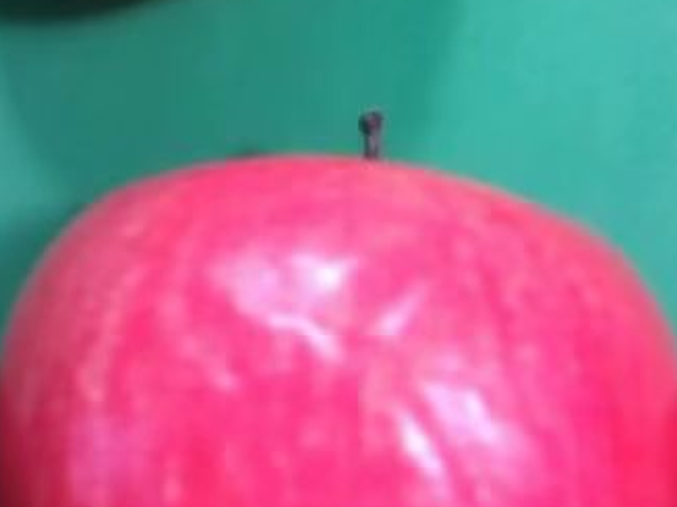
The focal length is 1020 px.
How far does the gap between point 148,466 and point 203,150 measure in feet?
0.26

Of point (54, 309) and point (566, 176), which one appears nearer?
point (54, 309)

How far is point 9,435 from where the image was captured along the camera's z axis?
0.320 ft

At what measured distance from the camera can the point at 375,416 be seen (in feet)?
0.29

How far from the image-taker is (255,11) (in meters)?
0.16

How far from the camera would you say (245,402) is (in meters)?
0.09

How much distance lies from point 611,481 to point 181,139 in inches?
3.62

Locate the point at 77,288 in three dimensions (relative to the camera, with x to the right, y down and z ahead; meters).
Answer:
(-0.025, 0.003, 0.098)

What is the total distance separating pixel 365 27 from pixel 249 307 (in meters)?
0.08

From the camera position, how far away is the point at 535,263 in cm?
9.8

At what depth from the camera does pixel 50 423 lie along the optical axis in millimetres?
93

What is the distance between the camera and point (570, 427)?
91 mm

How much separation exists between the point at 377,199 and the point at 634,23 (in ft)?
0.23

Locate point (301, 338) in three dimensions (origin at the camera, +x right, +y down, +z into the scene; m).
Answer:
(-0.003, 0.007, 0.089)

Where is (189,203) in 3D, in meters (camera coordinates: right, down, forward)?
(-0.014, -0.005, 0.099)

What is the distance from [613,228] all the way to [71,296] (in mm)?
86

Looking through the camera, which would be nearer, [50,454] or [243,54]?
[50,454]

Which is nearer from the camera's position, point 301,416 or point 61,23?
point 301,416

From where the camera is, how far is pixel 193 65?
0.16 meters

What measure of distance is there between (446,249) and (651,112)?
6.9 cm

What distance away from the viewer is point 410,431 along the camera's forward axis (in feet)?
0.29
